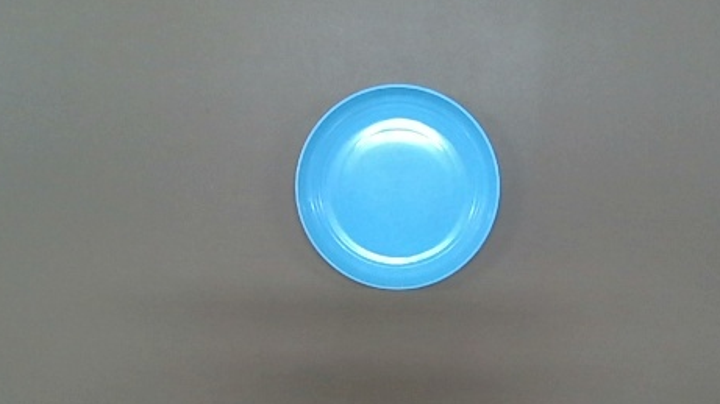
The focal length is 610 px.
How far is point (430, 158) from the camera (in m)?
0.598
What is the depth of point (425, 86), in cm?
59.1
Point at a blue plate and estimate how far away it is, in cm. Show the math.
Position in the image: (399, 181)
Edge pixels: (295, 187), (499, 187)
Apparent size = 499 - 295 = 204 px
Real size ≈ 19.7 cm
Depth = focal length × real size / apparent size = 610 × 19.7 / 204 = 58.9 cm
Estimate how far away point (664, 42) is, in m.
0.580
